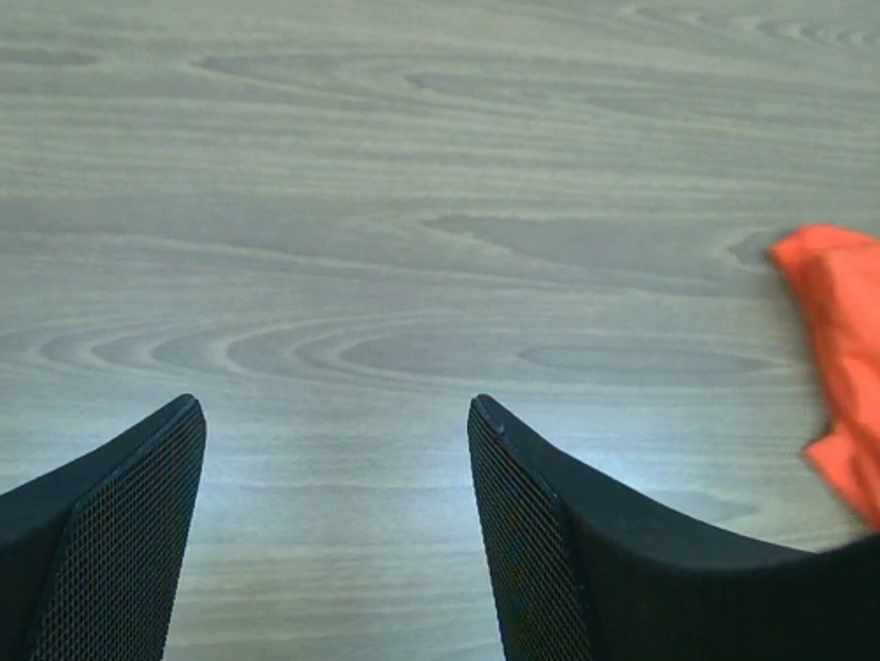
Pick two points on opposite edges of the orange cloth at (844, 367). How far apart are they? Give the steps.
True span ≈ 15.8 cm
Edges: (844, 231), (844, 498)
Span in the image = 498 - 231 = 267 px
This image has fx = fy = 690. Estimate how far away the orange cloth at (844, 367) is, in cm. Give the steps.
Distance = focal length × true span / span in the image = 690 × 15.8 / 267 = 40.8 cm
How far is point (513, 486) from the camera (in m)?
0.109
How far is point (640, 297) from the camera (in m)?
0.388
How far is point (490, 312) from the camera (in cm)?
36.8
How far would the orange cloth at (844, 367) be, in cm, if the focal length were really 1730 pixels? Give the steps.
Distance = focal length × true span / span in the image = 1730 × 15.8 / 267 = 102.4 cm
